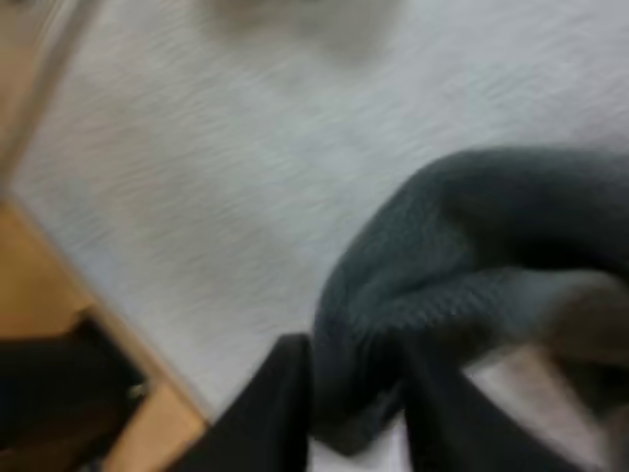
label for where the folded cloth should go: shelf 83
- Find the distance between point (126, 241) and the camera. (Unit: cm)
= 40.7
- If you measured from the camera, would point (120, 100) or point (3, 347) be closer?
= point (3, 347)
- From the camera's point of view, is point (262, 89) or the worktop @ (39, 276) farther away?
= worktop @ (39, 276)
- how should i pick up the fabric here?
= pinch a raised fold gently and lift it slowly so it doesn't snag or slip.
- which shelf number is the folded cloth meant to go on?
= shelf 83
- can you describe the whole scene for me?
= a dark grey piece of fabric is folded and bunched over a light grey surface, with dark shapes that look like gripper fingers near it at the bottom. on the left there's an orange-brown, wood-like area with something black in front of it. the whole photo is quite blurry.
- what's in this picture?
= a blurry close-up of a dark grey cloth bunched up over a pale, speckled surface, with dark gripper-like shapes at the bottom edge.
